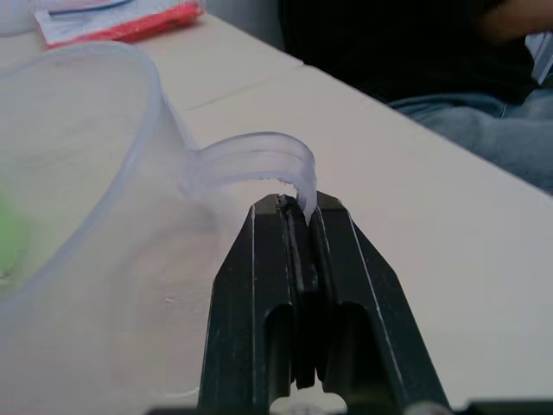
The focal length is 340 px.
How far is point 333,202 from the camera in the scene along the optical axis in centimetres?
7.5

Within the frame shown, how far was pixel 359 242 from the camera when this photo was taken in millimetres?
67

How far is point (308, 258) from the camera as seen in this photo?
0.066 meters

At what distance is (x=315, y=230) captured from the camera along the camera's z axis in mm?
69

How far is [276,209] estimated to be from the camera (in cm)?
7.5

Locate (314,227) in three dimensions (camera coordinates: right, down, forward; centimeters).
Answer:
(0.8, 0.5, 7.0)

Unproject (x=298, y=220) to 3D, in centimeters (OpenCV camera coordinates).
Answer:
(0.5, 0.3, 7.4)

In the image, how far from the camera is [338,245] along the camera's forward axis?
65 mm

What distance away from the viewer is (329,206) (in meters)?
0.074

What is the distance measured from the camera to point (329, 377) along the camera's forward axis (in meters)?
0.065

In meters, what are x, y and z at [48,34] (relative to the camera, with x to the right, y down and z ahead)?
(-0.278, -0.210, 0.412)

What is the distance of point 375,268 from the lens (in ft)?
0.207
